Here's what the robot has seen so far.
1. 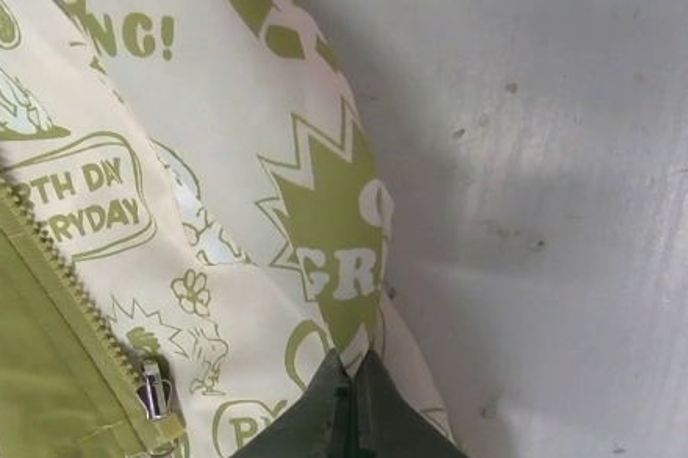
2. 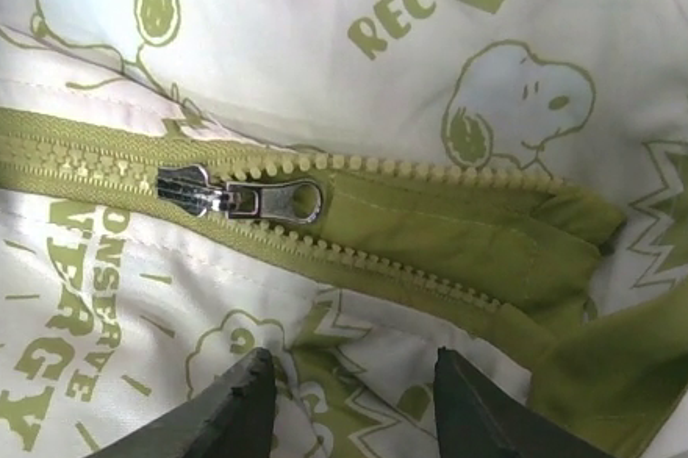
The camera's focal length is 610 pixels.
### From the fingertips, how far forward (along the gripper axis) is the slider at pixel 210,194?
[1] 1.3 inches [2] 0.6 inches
[2]

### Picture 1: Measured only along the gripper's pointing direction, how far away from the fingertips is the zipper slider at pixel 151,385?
0.7 inches

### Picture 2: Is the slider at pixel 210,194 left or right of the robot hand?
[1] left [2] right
[1]

